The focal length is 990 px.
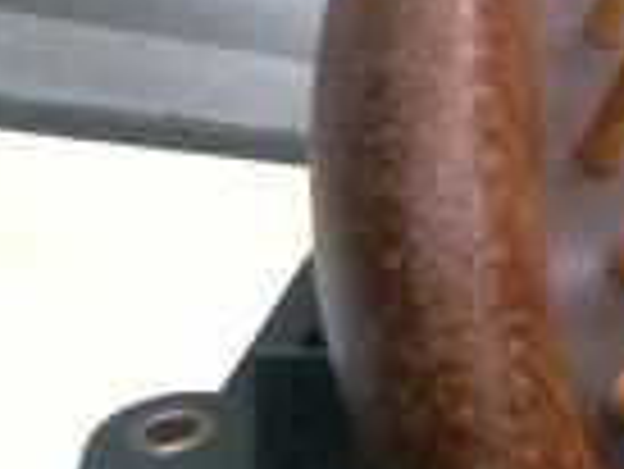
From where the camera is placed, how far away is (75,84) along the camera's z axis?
1.44 metres

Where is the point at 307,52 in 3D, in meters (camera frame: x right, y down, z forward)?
(-0.001, -0.305, 1.699)

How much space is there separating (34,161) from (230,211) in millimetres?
63

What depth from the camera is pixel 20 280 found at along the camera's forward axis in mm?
296

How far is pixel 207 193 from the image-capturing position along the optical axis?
1.185 feet

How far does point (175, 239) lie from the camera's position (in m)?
0.33

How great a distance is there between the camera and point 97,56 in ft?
4.95

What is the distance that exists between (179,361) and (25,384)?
0.123 feet

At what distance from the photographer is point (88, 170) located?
35.7cm

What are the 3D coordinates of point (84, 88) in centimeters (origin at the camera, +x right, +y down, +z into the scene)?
(-29.4, -19.9, 144.6)

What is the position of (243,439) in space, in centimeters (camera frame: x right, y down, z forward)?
(-0.4, 1.4, 7.4)

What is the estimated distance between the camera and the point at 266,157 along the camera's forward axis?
144.4cm

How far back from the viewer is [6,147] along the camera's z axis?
0.36 meters

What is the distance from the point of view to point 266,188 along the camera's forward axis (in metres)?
0.38
